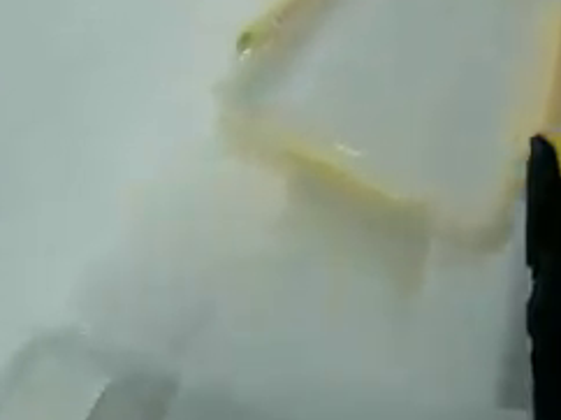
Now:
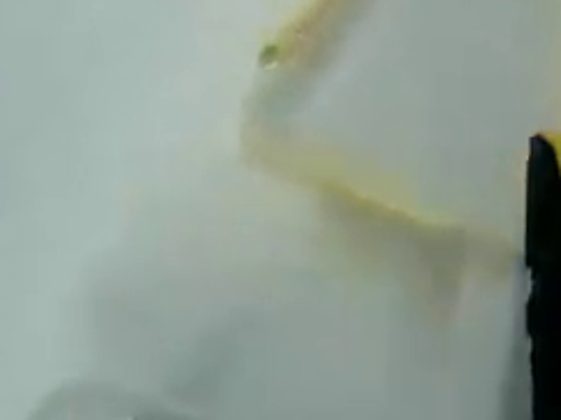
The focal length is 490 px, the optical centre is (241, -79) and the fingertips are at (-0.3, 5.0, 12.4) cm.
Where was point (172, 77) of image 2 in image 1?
[155, 64]
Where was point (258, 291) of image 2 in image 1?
[237, 265]
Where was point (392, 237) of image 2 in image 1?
[367, 217]
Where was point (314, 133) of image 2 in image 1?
[289, 119]
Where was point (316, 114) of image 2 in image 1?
[292, 102]
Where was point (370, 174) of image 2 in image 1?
[347, 159]
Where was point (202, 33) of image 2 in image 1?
[185, 24]
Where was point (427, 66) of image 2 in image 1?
[399, 60]
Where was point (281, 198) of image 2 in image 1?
[258, 178]
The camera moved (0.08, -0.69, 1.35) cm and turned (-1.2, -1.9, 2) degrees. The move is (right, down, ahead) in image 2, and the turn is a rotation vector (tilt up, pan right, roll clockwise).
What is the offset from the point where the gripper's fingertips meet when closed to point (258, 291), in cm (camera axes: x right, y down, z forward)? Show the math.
Match in image 1: (237, 265)
Lens distortion: too large to triangulate
Depth by eye ≈ 13.4 cm
Right of the camera ≈ 0.6 cm
Down from the camera ≈ 12.8 cm
Offset = (right, down, depth) - fingertips = (0.6, 12.8, 13.4) - (-0.3, 5.0, 12.4) = (0.9, 7.8, 1.0) cm
Is that point where the fingertips would close? no
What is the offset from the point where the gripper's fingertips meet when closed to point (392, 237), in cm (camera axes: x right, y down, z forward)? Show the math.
Match in image 1: (367, 217)
Lens distortion: too large to triangulate
Depth by eye ≈ 14.6 cm
Right of the camera ≈ 5.6 cm
Down from the camera ≈ 11.6 cm
Offset = (right, down, depth) - fingertips = (5.6, 11.6, 14.6) - (-0.3, 5.0, 12.4) = (5.9, 6.6, 2.2) cm
Is that point where the fingertips would close? no
